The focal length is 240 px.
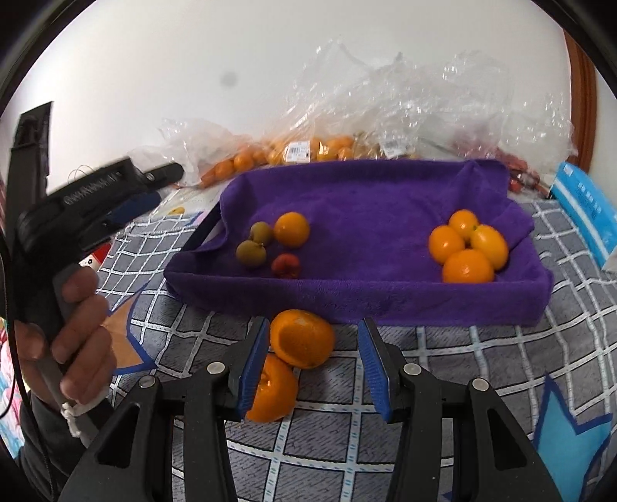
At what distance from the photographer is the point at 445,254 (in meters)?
0.167

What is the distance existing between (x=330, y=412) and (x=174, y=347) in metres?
0.141

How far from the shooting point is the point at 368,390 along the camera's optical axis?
13.0 centimetres

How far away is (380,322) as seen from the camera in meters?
0.158

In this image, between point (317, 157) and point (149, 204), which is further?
point (317, 157)

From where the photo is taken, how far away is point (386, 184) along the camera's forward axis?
285 millimetres

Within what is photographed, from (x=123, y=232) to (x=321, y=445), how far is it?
471 mm

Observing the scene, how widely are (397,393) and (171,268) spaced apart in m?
0.210

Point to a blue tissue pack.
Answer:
[585,212]

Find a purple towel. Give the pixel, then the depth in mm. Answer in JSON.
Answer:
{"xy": [385, 304], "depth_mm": 147}

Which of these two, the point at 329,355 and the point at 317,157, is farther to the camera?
the point at 317,157

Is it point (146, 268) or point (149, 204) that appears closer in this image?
point (149, 204)

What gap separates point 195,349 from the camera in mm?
169

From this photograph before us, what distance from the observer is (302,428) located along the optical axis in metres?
0.118

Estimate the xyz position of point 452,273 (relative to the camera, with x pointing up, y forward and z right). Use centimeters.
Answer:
(-0.7, 14.6, 9.8)

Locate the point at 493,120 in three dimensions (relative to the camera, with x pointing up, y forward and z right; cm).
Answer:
(19.3, 20.6, 24.4)

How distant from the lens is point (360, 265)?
0.201 metres

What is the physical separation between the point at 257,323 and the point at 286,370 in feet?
0.135

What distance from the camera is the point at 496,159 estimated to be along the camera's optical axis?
9.04 inches

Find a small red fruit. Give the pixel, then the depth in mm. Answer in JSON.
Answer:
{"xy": [285, 265], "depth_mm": 193}
